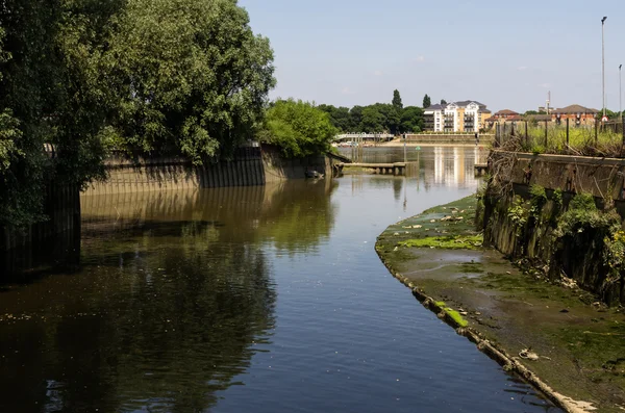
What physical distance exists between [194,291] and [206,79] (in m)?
42.0

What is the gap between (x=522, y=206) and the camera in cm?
3094

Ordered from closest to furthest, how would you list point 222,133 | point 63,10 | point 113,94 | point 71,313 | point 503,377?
point 503,377 < point 71,313 < point 63,10 < point 113,94 < point 222,133

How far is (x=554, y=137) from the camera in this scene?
30.1 metres

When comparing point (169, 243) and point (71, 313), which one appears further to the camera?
point (169, 243)

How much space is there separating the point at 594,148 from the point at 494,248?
9.36 meters

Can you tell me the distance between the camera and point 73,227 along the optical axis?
1603 inches

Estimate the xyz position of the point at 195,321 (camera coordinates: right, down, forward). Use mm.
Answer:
(-3542, 3495, 23094)

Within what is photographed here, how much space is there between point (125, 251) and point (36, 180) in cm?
901

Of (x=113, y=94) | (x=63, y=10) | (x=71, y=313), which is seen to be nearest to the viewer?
(x=71, y=313)

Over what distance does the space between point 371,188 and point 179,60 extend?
27494mm

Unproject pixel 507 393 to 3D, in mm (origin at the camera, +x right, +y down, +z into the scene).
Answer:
(4278, 4107, 16734)

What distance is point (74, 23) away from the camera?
32812mm

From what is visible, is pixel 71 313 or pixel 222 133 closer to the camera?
pixel 71 313

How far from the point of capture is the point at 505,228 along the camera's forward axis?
32406 mm

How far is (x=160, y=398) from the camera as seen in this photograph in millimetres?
16672

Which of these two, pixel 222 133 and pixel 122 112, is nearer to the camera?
pixel 122 112

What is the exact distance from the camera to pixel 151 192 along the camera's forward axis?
70.5m

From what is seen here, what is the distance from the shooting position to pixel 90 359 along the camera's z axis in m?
19.5

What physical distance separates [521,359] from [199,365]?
7832mm

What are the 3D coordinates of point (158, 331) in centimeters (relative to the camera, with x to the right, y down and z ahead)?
(-442, 360, 2200)

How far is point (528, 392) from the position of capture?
16.7m

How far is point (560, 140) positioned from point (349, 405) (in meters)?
17.2
